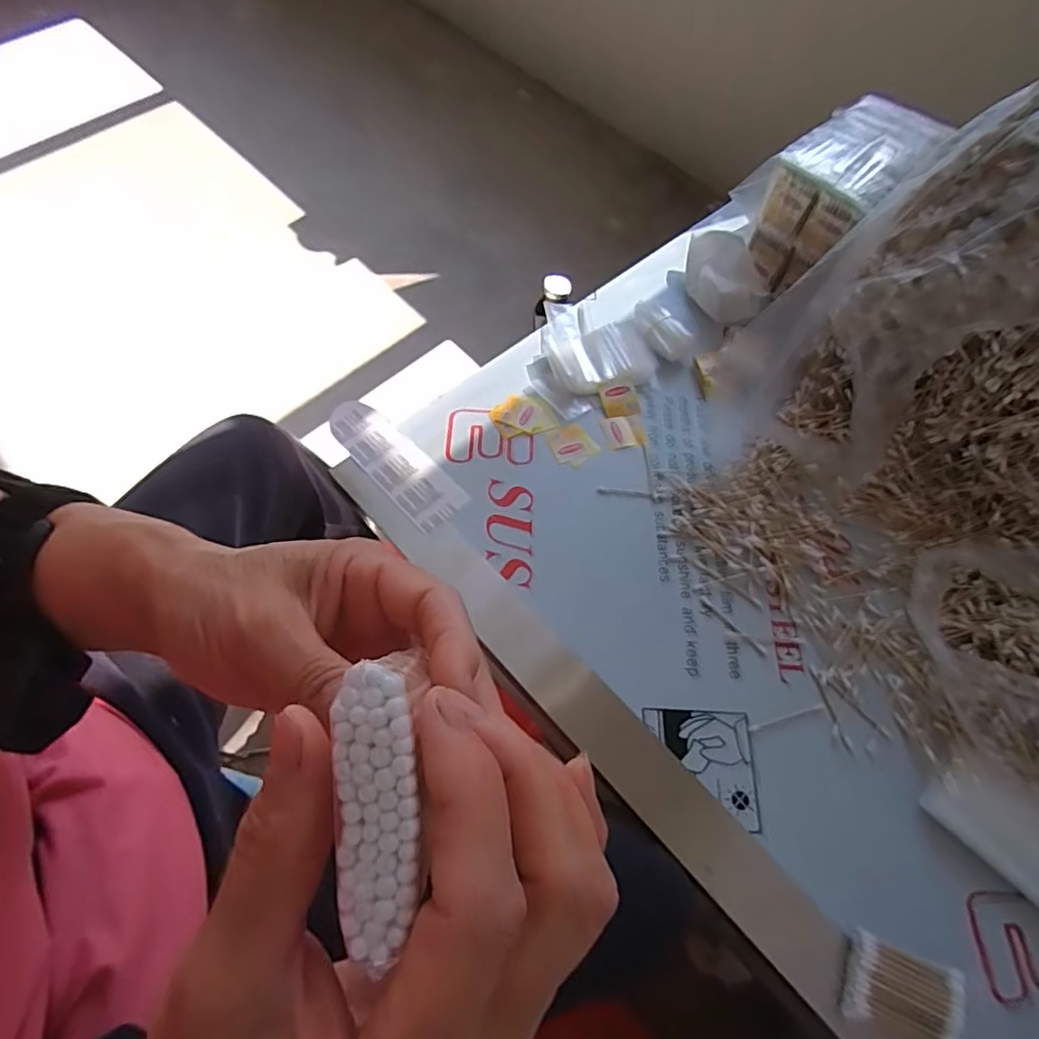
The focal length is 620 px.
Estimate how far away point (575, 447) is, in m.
0.655
